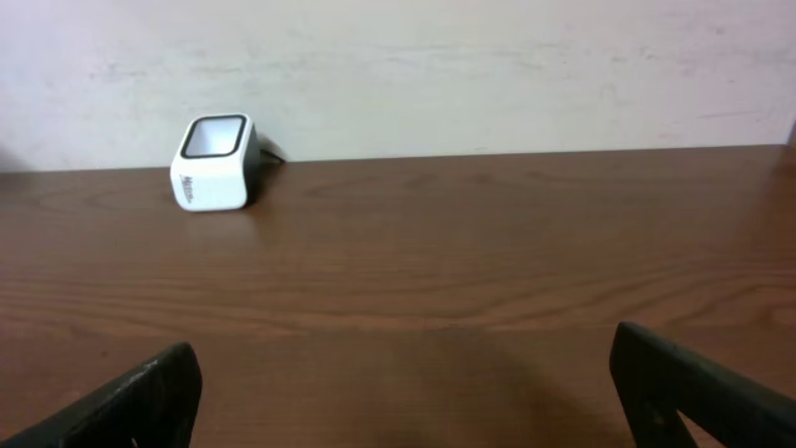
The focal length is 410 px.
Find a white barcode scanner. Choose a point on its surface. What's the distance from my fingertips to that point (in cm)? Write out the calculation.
Where the fingertips would meet: pixel (393, 370), depth ≈ 9.5 cm
White barcode scanner: pixel (217, 159), depth ≈ 47.3 cm
Ahead = object depth − fingertip depth = 47.3 − 9.5 = 37.8 cm
Right of the fingertips ≈ -20.8 cm
Down from the fingertips ≈ -10.8 cm
Straight-line distance = √(ahead² + right² + down²) = √(37.8² + (-20.8)² + (-10.8)²) = 44.5 cm
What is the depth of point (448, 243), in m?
0.413
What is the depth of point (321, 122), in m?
0.585
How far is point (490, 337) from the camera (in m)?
0.304
